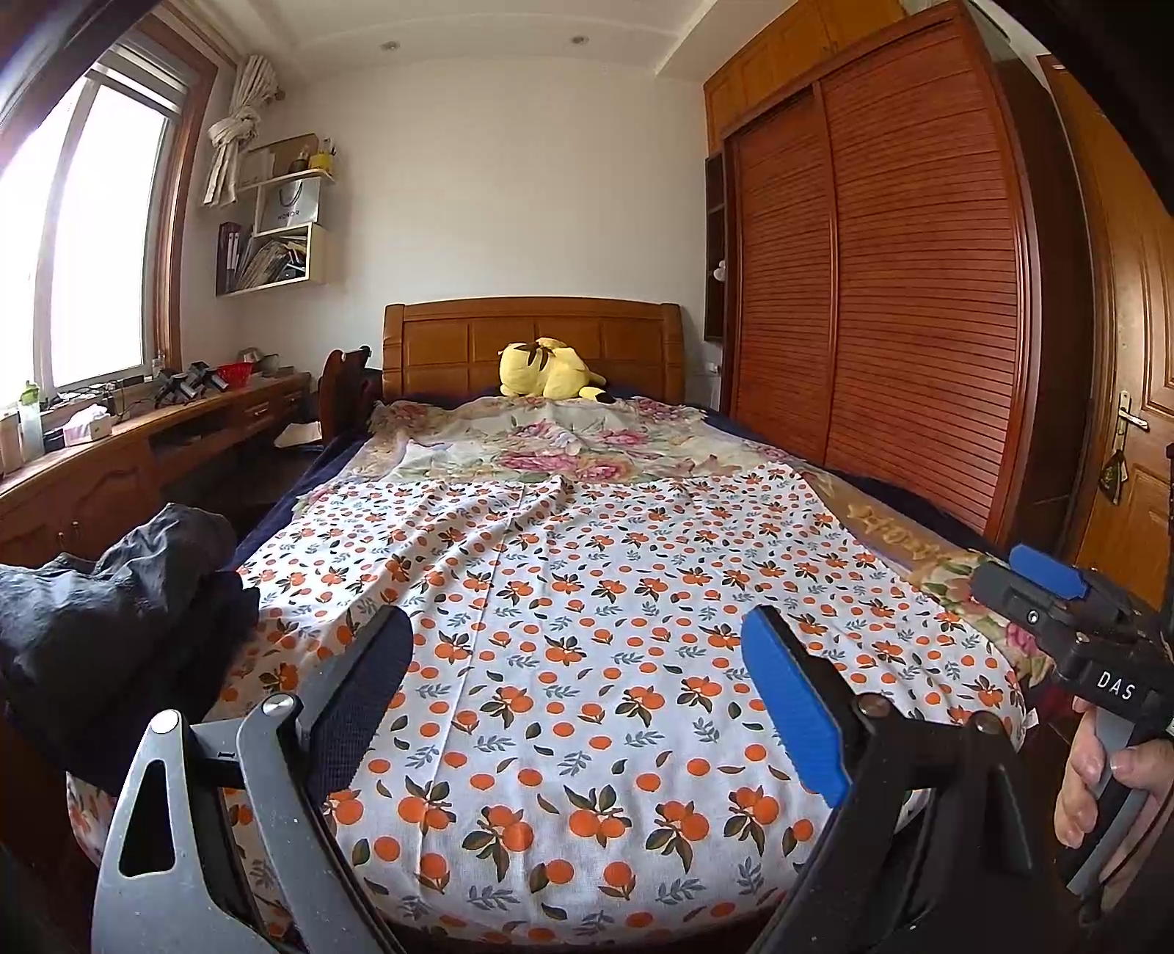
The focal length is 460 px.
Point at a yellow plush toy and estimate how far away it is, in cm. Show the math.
Pixel: (544, 369)
Endpoints: (500, 368), (588, 368)
Apparent size = 588 - 500 = 88 px
Physical size ≈ 36.1 cm
Distance from the camera = focal length * physical size / apparent size = 460 * 36.1 / 88 = 188.7 cm
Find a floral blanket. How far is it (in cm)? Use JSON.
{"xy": [577, 770], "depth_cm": 33.7}
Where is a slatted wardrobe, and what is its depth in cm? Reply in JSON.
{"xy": [910, 293], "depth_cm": 81.7}
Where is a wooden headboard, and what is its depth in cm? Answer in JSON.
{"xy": [438, 346], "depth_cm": 191.9}
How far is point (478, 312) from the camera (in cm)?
193.0
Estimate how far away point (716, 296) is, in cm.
203.2
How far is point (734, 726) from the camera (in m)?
0.378
